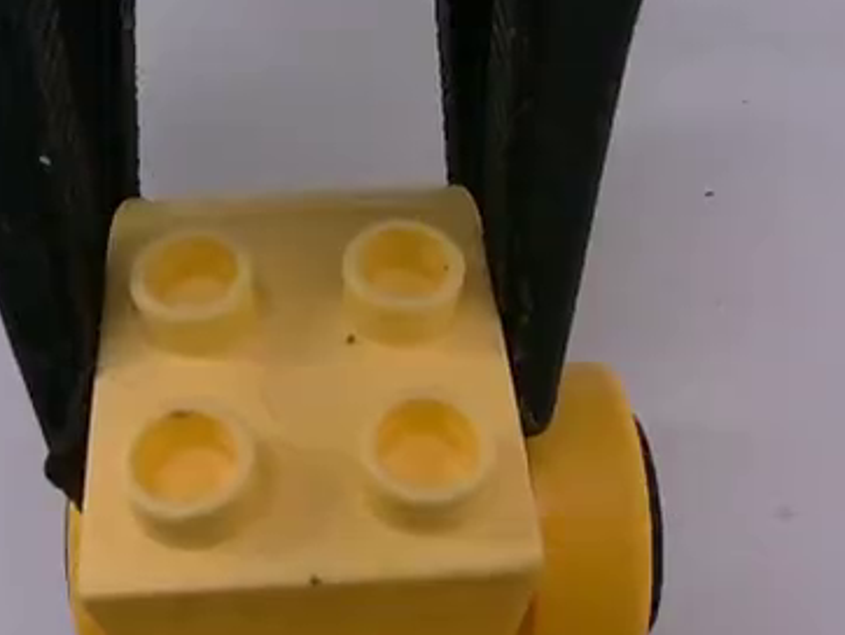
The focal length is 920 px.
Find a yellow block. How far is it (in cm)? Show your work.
Position in the image: (309, 500)
Edges: (88, 441), (520, 424)
Apparent span = sqrt((520 - 88)**2 + (441 - 424)**2) = 432 px
Actual span ~ 3.2 cm
Depth = focal length * actual span / apparent span = 920 * 3.2 / 432 = 6.8 cm
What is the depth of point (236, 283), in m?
0.071
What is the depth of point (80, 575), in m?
0.063
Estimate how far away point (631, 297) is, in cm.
13.8
